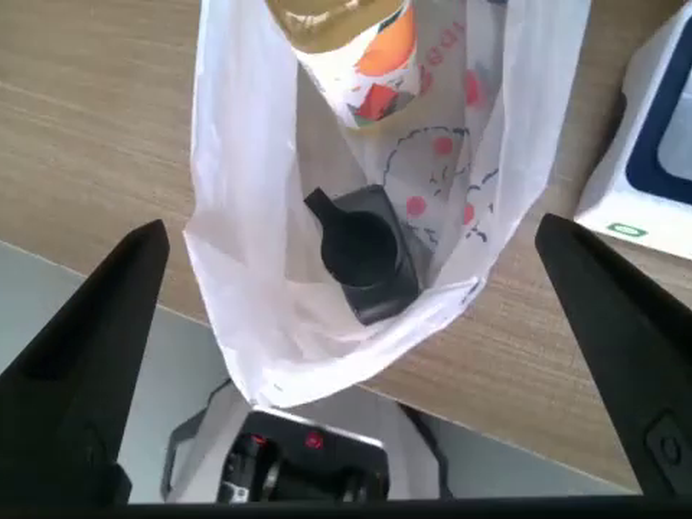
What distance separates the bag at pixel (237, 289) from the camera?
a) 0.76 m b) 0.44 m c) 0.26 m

c)

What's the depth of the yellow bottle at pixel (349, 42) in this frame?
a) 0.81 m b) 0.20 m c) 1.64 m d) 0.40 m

b)

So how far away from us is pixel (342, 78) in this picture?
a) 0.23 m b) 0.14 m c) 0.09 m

a)

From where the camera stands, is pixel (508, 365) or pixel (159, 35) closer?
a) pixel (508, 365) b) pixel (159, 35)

a)

